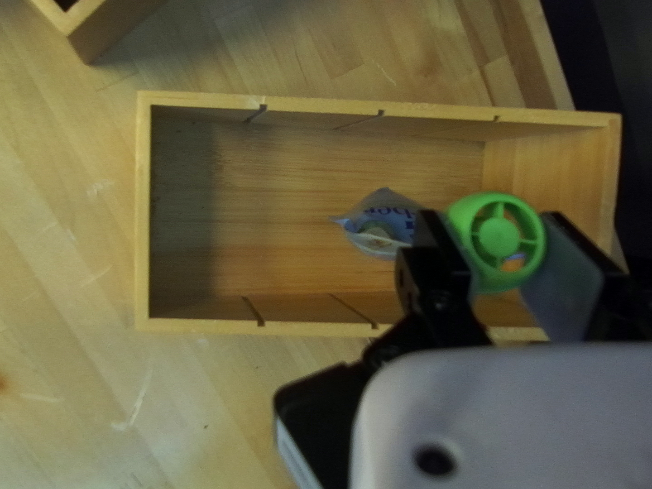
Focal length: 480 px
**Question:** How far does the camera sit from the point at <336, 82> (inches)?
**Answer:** 12.9 in

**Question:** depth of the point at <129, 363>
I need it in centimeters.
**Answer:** 30.4 cm

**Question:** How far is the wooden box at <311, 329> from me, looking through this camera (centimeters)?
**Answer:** 26.1 cm

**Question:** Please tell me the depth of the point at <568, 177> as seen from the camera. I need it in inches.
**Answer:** 11.4 in

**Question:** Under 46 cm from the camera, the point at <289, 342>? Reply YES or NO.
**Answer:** YES

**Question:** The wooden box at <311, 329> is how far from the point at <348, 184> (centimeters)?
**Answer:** 11.5 cm

